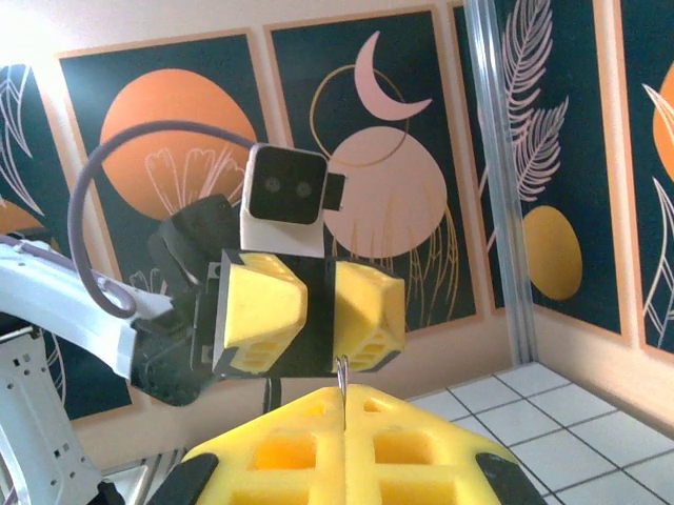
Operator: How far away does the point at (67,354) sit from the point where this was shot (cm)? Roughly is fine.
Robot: Roughly 73 centimeters.
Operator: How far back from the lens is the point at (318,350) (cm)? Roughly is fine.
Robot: Roughly 23 centimeters.
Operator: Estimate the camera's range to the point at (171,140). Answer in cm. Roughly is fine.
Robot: Roughly 72 centimeters.
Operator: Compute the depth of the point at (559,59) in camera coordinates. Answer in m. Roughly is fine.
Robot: Roughly 0.65 meters.
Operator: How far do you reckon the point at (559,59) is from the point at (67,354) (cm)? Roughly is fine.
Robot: Roughly 96 centimeters.
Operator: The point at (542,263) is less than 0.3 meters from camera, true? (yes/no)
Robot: No.
